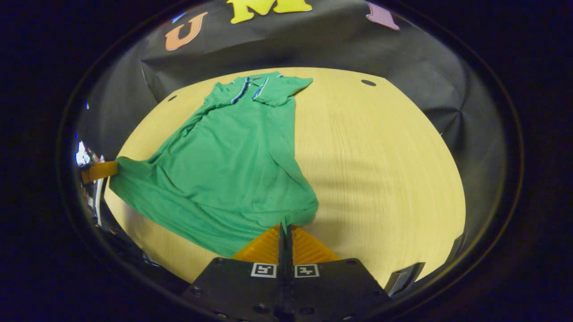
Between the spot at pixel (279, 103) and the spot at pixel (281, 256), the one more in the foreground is the spot at pixel (281, 256).
